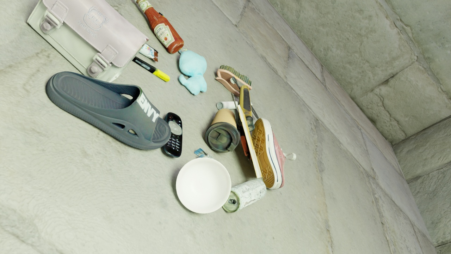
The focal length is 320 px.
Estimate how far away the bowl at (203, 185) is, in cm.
71.9
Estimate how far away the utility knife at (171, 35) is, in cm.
106.3
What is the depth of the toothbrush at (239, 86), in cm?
114.7
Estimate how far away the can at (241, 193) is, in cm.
83.2
